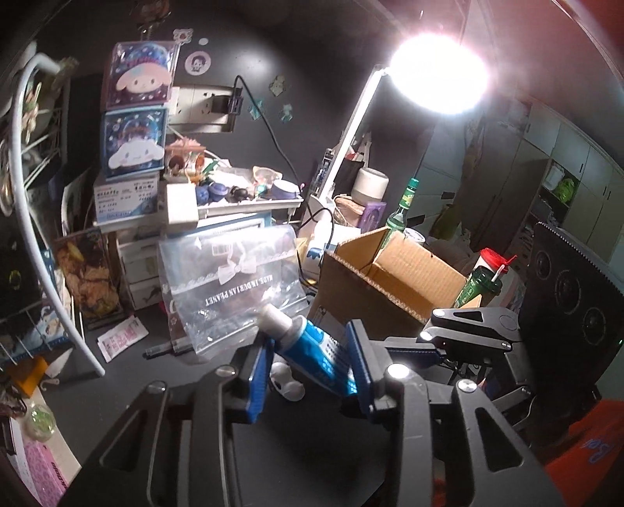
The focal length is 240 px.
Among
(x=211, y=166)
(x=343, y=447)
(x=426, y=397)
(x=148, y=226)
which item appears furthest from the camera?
(x=211, y=166)

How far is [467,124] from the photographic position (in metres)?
1.360

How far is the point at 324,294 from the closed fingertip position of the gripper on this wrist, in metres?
0.157

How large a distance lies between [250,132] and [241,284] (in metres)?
0.335

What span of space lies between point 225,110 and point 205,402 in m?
0.448

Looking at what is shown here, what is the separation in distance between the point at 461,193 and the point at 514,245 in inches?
33.73

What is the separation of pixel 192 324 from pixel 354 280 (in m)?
0.221

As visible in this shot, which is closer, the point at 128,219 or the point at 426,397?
the point at 426,397

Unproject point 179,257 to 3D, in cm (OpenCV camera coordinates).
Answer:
(-17.2, -0.7, 28.1)

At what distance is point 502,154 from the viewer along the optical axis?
5.657 feet

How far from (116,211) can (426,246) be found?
4.655 feet

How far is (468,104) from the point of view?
0.315 meters

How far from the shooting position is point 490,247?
2.105 meters

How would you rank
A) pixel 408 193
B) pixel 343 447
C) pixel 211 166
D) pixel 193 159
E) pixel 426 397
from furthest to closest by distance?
1. pixel 408 193
2. pixel 211 166
3. pixel 193 159
4. pixel 343 447
5. pixel 426 397

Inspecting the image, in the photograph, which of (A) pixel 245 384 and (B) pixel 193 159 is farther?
(B) pixel 193 159

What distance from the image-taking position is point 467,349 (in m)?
0.123

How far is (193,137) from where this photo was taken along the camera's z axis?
380mm

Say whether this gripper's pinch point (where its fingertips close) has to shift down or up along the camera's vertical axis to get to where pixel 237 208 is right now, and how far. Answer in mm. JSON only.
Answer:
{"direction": "up", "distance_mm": 119}

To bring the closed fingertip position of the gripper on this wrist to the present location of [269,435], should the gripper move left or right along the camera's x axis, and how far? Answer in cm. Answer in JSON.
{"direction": "left", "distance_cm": 5.1}

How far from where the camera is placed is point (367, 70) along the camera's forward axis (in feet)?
1.690

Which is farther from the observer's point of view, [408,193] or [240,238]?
[408,193]

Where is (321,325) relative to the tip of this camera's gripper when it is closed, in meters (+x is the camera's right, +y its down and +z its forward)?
(0.015, 0.048, 0.183)

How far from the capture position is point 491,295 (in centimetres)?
39.9

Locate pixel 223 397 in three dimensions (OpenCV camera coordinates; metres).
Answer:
(-0.030, 0.045, 0.068)

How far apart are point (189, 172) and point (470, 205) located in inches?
109.07

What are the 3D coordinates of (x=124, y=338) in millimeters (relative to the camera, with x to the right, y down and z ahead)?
(-275, 111, 261)

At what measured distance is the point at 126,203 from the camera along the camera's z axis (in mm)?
235
